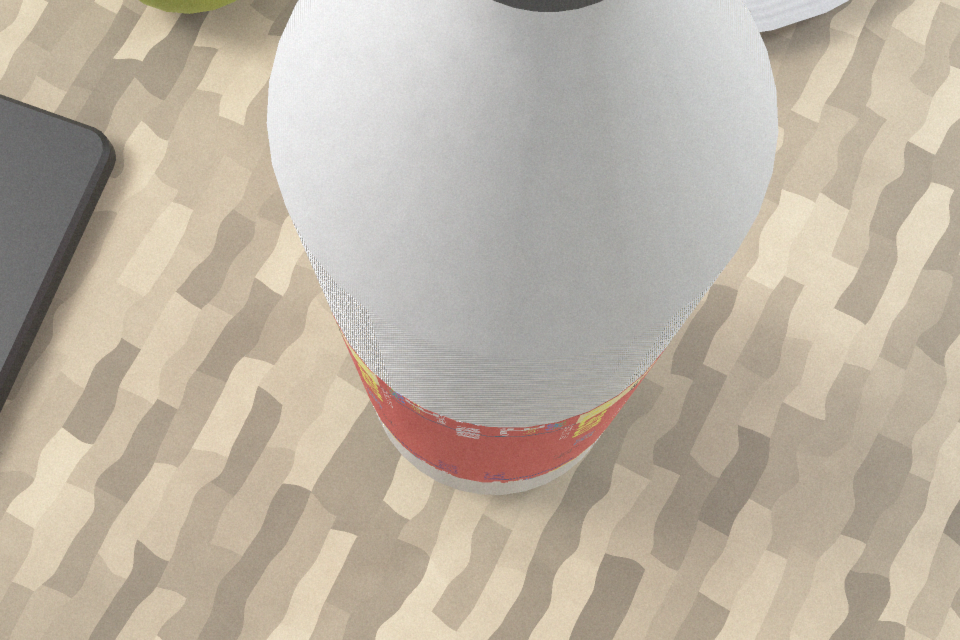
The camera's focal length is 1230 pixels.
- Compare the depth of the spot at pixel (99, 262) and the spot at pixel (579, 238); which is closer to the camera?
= spot at pixel (579, 238)
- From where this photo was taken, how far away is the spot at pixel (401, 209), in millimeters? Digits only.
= 185
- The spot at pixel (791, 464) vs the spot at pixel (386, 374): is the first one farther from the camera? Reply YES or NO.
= YES
